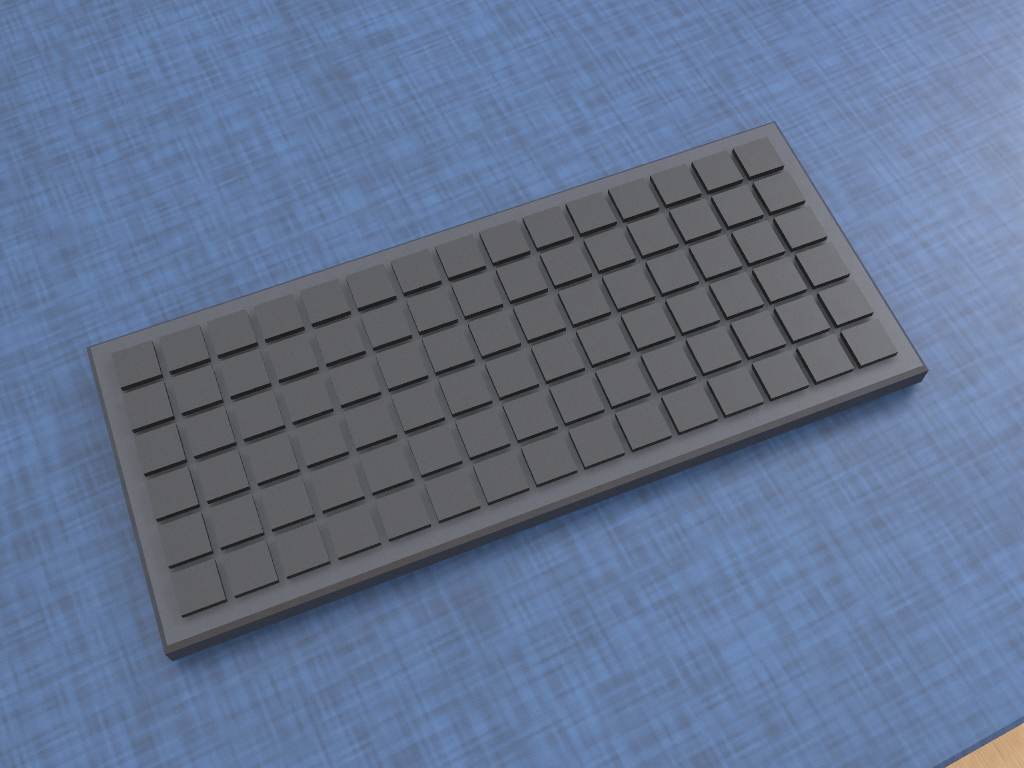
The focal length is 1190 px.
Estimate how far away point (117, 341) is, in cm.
46.5
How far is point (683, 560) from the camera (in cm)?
43.6
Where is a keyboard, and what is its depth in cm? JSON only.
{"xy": [485, 382], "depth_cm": 45.4}
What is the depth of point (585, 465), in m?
0.435
